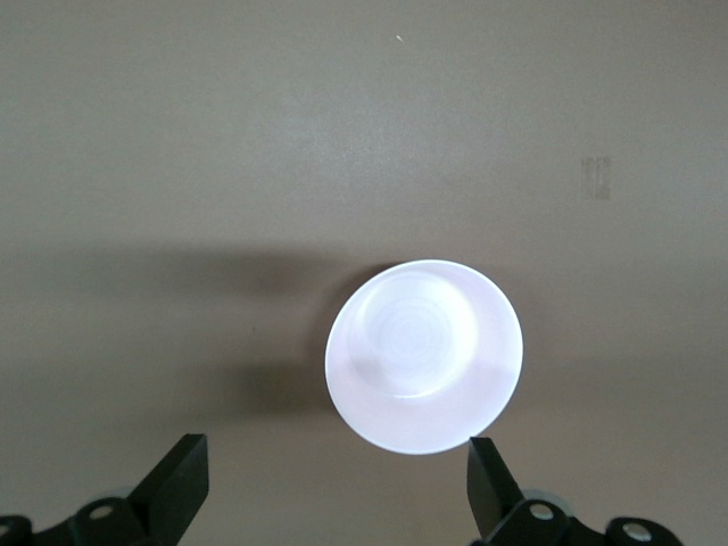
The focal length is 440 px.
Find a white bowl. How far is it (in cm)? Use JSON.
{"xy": [425, 346], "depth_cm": 30.1}
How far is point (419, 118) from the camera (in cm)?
27.8
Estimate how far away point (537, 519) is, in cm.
10.0
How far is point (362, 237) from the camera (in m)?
0.285
